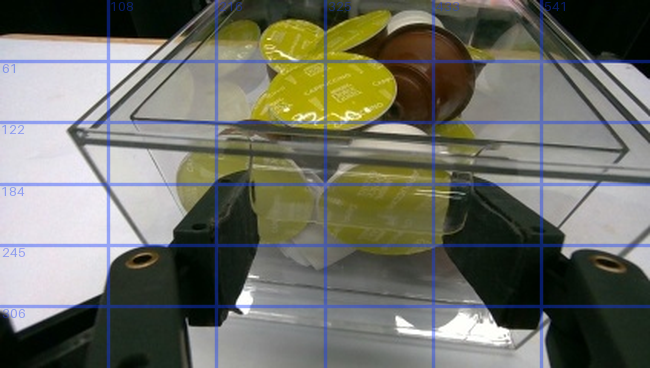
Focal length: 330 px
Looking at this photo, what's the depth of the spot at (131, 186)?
4.1 in
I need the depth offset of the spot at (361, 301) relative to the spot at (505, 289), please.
3.9 in
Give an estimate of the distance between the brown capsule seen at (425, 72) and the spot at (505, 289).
4.1 in
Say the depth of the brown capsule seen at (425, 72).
5.7 in
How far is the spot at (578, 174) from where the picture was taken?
3.1 in
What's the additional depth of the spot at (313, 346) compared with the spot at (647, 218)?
2.8 in
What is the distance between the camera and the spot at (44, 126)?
11.2 in
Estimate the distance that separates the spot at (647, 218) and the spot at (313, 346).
5.2 in
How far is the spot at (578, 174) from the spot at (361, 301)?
4.6 in
